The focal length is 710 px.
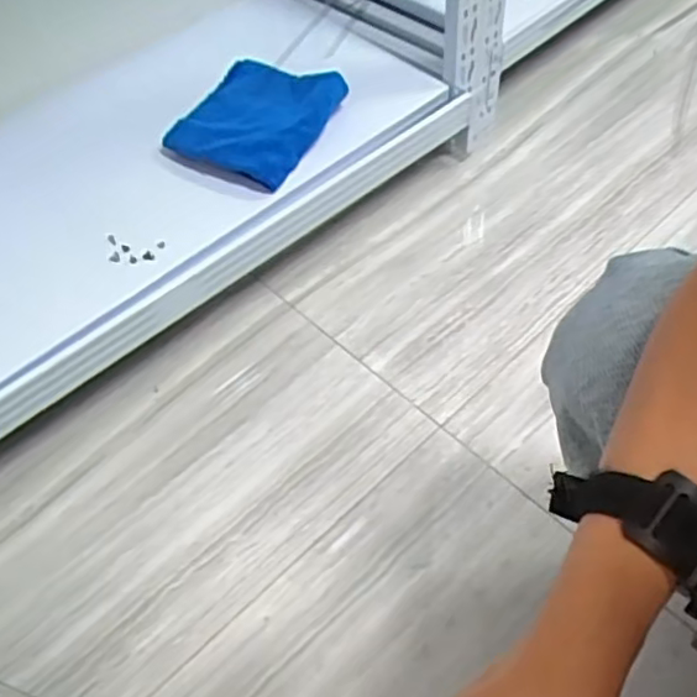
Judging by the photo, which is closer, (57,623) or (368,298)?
(57,623)

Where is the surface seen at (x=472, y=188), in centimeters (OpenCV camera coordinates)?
(17.9, -23.0, 101.8)

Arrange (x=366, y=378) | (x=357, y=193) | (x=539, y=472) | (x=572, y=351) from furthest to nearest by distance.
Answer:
(x=357, y=193), (x=366, y=378), (x=539, y=472), (x=572, y=351)

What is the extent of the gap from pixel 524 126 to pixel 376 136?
0.30m

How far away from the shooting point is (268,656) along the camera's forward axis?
66.0cm

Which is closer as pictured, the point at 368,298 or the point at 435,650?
the point at 435,650

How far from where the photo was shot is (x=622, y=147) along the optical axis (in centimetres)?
104.5

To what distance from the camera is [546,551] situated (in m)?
0.70

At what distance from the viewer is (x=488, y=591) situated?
2.224ft

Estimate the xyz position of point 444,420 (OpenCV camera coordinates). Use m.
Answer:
(0.108, 0.081, 0.797)

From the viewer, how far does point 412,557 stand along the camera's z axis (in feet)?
2.31

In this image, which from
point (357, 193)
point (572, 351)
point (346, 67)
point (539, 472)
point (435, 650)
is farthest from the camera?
point (346, 67)

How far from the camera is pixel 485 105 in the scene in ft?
3.42

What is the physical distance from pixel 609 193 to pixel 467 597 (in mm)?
607

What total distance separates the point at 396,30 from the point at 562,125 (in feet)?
0.97

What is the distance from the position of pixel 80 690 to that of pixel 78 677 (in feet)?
0.04

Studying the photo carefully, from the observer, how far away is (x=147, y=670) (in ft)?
2.17

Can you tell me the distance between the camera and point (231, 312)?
0.90 metres

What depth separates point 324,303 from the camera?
903 mm

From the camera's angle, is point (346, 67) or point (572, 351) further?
point (346, 67)

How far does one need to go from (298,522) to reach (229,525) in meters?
0.07

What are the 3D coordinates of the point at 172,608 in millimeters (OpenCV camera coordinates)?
(-172, 254, 690)

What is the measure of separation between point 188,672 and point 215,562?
0.340ft
